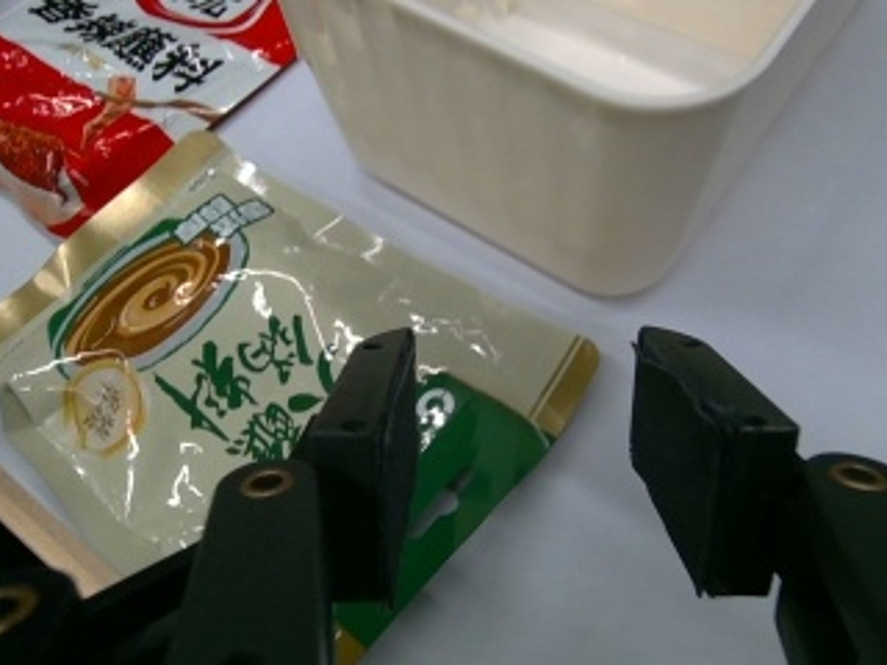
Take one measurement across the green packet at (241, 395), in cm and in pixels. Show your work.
Physical size ≈ 13.1 cm
Edge pixels: (98, 553), (382, 242)
Size in the image = √((382 − 98)² + (553 − 242)²) = 421 px
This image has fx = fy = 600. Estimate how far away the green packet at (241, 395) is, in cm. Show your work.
Depth = focal length × physical size ÷ size in the image = 600 × 13.1 ÷ 421 = 18.7 cm
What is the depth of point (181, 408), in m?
0.18
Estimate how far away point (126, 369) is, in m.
0.18
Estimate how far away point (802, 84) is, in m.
0.24
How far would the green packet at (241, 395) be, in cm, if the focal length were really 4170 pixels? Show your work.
Depth = focal length × physical size ÷ size in the image = 4170 × 13.1 ÷ 421 = 129.8 cm
